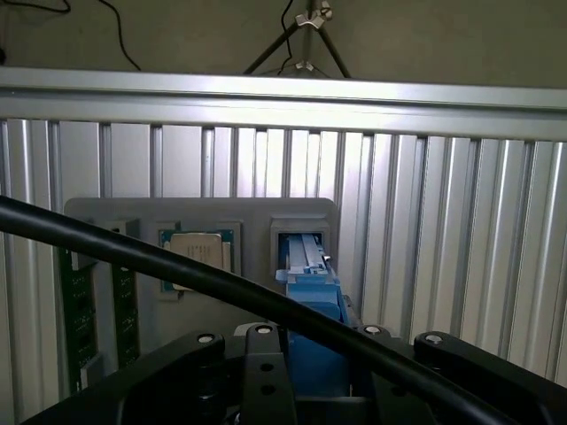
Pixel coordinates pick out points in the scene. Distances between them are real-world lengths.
* **range pixel (457, 188) to pixel (346, 255):** 9.8 centimetres.
* **Euclidean pixel (445, 64)–pixel (516, 264):** 104.6 centimetres.
* **pixel (216, 55) behind pixel (516, 264) (depth):** 81.3 centimetres.
* **camera-to-pixel (374, 116) distance:** 25.9 centimetres.
* **pixel (457, 188) depth estimate:** 26.4 centimetres.
